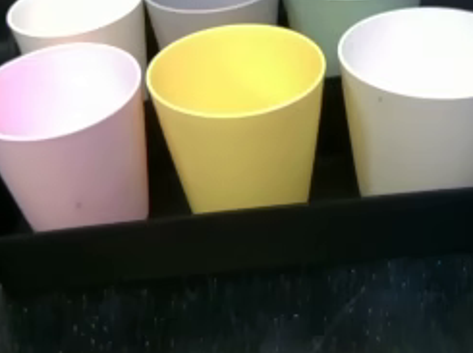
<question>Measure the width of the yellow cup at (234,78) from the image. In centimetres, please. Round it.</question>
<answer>6cm or so.</answer>
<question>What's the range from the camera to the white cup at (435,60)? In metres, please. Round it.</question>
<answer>Approximately 0.28m.</answer>
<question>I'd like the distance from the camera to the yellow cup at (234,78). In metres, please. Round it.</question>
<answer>The yellow cup at (234,78) sits about 0.30m away.</answer>
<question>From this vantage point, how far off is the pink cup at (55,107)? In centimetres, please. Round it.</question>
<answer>I'd say 30cm.</answer>
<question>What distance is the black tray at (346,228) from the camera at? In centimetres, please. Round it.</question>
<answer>27cm or so.</answer>
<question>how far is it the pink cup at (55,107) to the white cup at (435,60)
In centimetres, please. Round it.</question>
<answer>Looks like 18cm.</answer>
